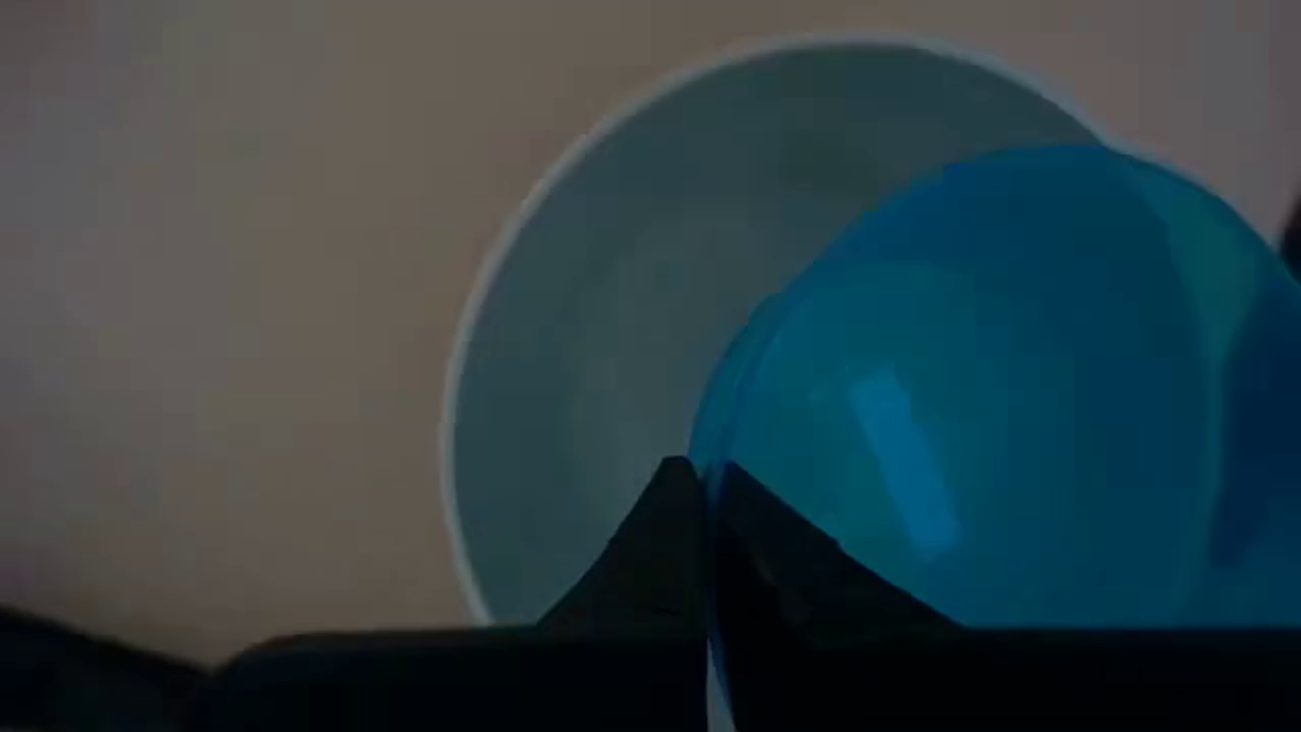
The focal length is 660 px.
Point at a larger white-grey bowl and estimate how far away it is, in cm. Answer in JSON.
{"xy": [702, 194], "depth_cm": 19.7}
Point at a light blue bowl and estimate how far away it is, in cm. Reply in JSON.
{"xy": [1005, 397], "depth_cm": 13.7}
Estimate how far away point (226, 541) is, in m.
0.220
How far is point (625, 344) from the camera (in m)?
0.209
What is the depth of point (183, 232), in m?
0.205
